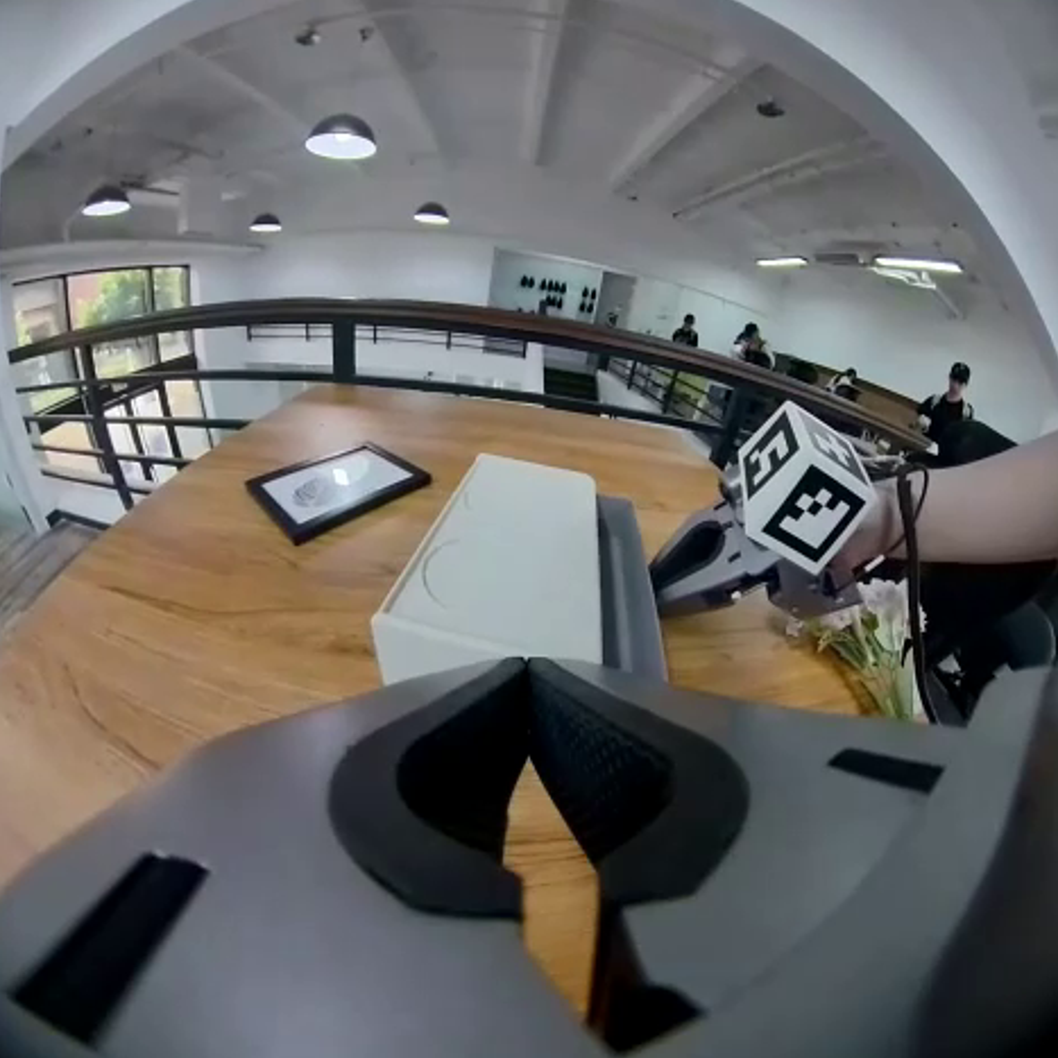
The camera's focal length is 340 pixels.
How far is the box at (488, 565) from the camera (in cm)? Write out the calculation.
True size ≈ 15.1 cm
Edge pixels: (403, 570), (600, 560)
Apparent size = sqrt((600 - 403)^2 + (570 - 560)^2) = 197 px
Distance from the camera = focal length * true size / apparent size = 340 * 15.1 / 197 = 26.1 cm
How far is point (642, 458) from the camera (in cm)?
69.5
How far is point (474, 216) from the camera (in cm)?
482.7
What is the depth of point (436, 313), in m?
0.851
